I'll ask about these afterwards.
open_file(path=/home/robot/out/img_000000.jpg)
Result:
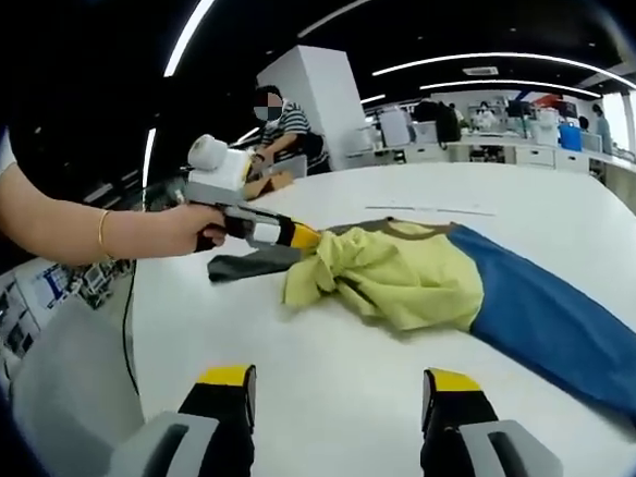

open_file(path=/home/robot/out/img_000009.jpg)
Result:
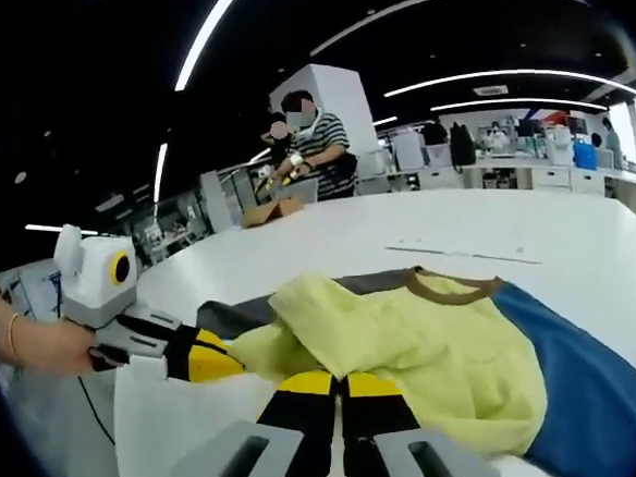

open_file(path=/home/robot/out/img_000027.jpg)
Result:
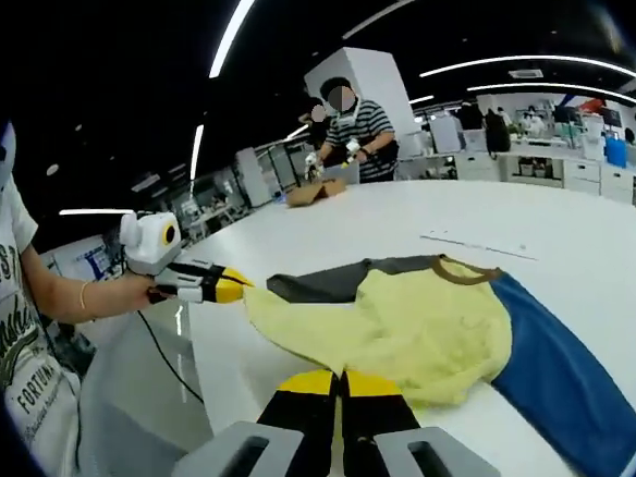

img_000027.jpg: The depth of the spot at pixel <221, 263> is 89 cm.
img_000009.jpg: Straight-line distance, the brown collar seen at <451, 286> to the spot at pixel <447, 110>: 608 cm.
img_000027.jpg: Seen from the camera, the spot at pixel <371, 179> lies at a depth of 155 cm.
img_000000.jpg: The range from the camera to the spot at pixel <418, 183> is 62 cm.
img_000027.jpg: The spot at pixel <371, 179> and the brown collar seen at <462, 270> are 130 cm apart.
